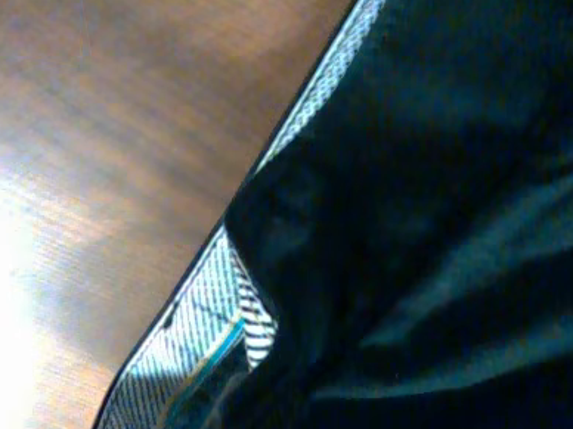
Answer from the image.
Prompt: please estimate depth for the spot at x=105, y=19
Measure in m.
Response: 0.120 meters.

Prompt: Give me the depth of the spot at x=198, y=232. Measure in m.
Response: 0.140 meters.

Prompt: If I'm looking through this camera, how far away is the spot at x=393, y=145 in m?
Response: 0.137 meters.

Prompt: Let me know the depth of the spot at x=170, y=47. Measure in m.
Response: 0.123 meters.

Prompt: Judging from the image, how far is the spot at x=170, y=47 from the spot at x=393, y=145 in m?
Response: 0.066 meters.

